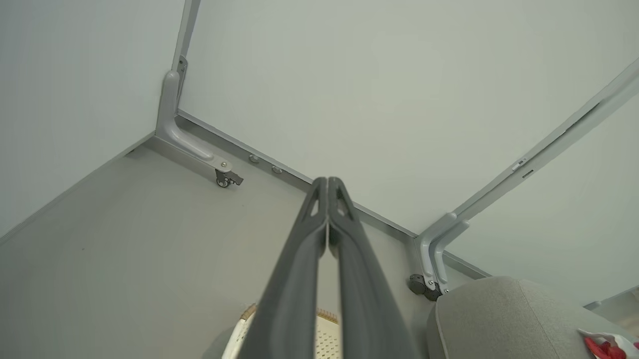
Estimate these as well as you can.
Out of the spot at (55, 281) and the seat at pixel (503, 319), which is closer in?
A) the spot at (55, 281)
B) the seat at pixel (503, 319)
A
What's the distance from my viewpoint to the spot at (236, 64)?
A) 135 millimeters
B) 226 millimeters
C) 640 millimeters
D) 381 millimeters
C
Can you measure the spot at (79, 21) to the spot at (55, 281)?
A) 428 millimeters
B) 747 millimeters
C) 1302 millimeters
A
